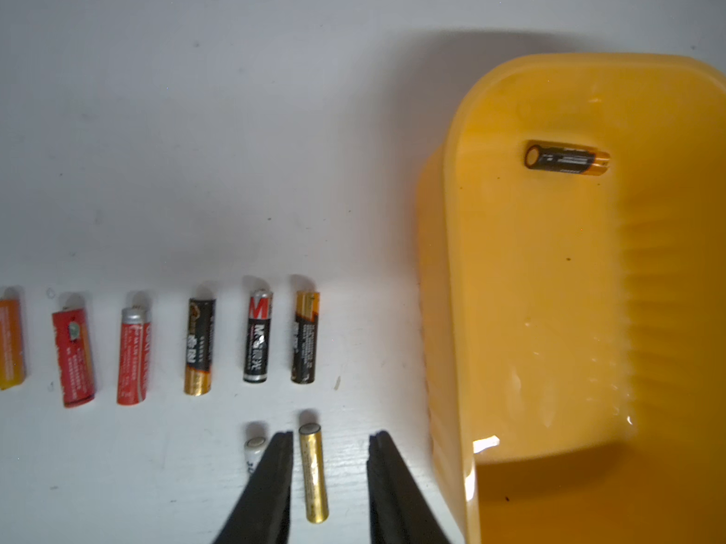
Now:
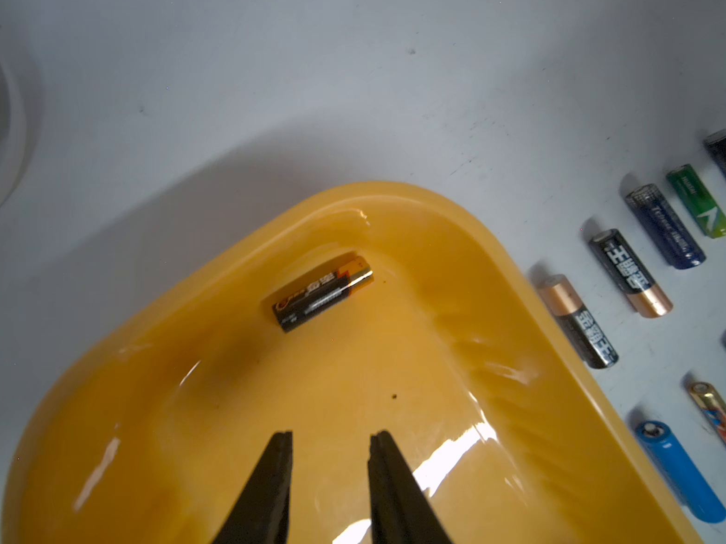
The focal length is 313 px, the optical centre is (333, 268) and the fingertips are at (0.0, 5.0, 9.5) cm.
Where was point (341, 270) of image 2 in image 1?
[590, 151]
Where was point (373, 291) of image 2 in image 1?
[589, 185]
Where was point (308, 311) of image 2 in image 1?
[559, 161]
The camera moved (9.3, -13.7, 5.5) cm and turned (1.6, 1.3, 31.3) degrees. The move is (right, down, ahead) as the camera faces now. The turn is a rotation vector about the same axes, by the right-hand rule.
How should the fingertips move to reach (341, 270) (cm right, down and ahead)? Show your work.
Match in image 1: (590, 151)
Lens distortion: small
Corrected for the turn = (590, 151) rotated by (-1.6, -1.3, -31.3) degrees = (483, 52)
Shift in y = 52 - 270 = -218 px
Pixels from centre = 52 - 268 = -216 px
Depth = (focal length × move down - pixels from centre × move ahead) / shift = (313 × (-13.7) - (-216) × 5.5) / (-218) = (-4288.1 - (-1188)) / (-218) = -3100.1 / (-218) = 14.2 cm
Right of the camera = (x - centre x) × depth / focal length = (341 - 333) × 14.2 / 313 = 0.4 cm
Down from the camera = (y - centre y) × depth / focal length = (270 - 268) × 14.2 / 313 = 0.1 cm
From the fingertips = (right, down, depth) - fingertips = (0.4, 0.1, 14.2) - (0.0, 5.0, 9.5) = (0.4, -4.9, 4.7) cm
Would closing now pinch that exact spot? no
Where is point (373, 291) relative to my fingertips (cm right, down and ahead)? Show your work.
Match in image 1: (589, 185)
Lens distortion: small
Corrected for the turn = (589, 185) rotated by (-1.6, -1.3, -31.3) degrees = (499, 80)
Shift in y = 80 - 291 = -211 px
Pixels from centre = 80 - 268 = -188 px
Depth = (focal length × move down - pixels from centre × move ahead) / shift = (313 × (-13.7) - (-188) × 5.5) / (-211) = (-4288.1 - (-1034)) / (-211) = -3254.1 / (-211) = 15.4 cm
Right of the camera = (x - centre x) × depth / focal length = (373 - 333) × 15.4 / 313 = 2.0 cm
Down from the camera = (y - centre y) × depth / focal length = (291 - 268) × 15.4 / 313 = 1.1 cm
From the fingertips = (right, down, depth) - fingertips = (2.0, 1.1, 15.4) - (0.0, 5.0, 9.5) = (2.0, -3.9, 5.9) cm
Would closing now pinch that exact spot? no
